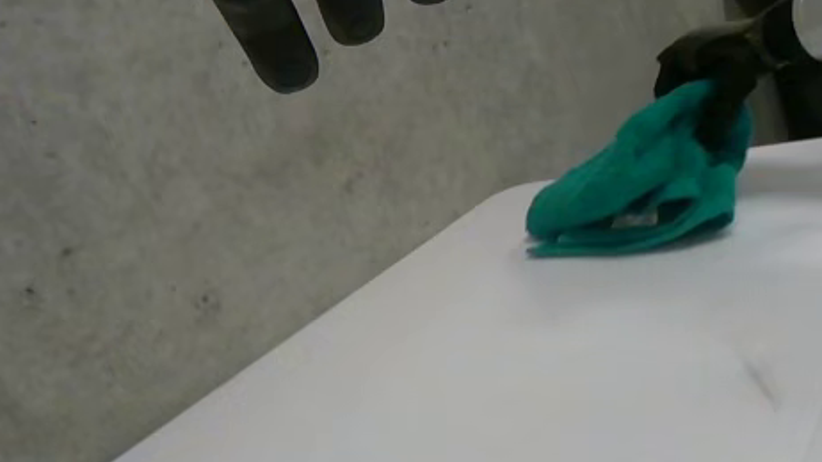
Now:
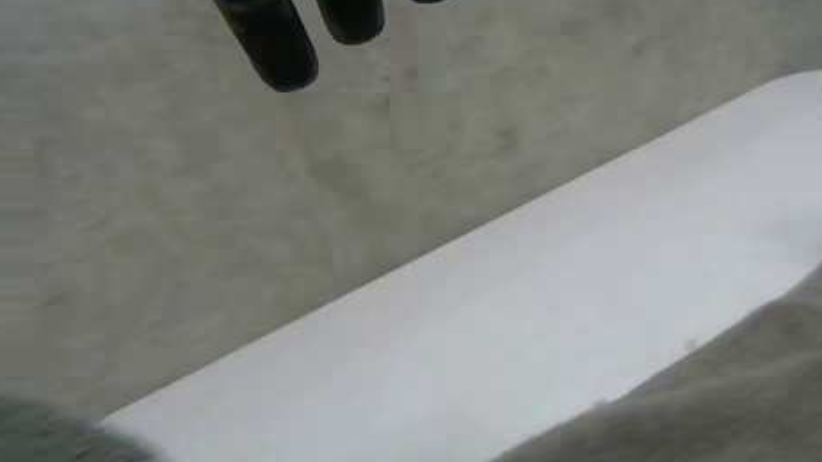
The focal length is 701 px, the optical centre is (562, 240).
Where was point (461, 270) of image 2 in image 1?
out of view
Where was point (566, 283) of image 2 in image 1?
out of view
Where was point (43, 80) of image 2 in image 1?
out of view
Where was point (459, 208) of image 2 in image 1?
[153, 396]
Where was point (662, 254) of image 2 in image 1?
[383, 444]
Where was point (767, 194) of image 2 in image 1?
[489, 349]
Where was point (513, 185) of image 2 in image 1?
[220, 355]
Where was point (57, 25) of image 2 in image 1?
out of view
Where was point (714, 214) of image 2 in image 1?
[436, 380]
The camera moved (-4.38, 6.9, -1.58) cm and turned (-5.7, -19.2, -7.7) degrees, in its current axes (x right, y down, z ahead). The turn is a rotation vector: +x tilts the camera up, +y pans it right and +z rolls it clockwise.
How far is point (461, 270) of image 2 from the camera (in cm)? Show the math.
Same point in image 1: out of view, so can't triangulate
Depth by eye ≈ 60.8 cm
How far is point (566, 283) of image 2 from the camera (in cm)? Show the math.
Same point in image 1: out of view, so can't triangulate
Depth by eye ≈ 50.0 cm
